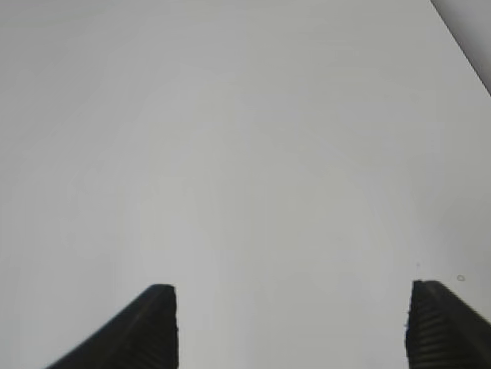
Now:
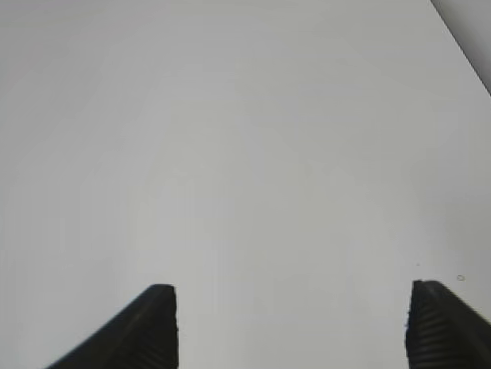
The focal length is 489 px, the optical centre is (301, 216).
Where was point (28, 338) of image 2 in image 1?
[28, 338]
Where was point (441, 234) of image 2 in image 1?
[442, 234]
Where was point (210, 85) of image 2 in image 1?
[210, 85]
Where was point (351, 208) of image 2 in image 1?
[352, 208]
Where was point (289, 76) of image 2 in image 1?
[290, 76]
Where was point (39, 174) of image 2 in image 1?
[39, 173]
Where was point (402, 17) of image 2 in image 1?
[402, 17]
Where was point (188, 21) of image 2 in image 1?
[188, 20]
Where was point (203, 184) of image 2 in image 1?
[203, 184]
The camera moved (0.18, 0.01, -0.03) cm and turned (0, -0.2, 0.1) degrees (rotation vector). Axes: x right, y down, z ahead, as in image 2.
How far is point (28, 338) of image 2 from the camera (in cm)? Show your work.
In image 1: (28, 338)
Lens distortion: small
Without the rotation = (28, 338) rotated by (0, 0.2, -0.1) degrees = (30, 338)
Parallax in x = 30 − 28 = 2 px, too small to triangulate
Depth ≈ 34.2 cm
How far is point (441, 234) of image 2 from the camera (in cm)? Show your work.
In image 1: (442, 234)
Lens distortion: small
Without the rotation = (442, 234) rotated by (0, 0.2, -0.1) degrees = (444, 234)
Parallax in x = 444 − 441 = 3 px, too small to triangulate
Depth ≈ 42.1 cm
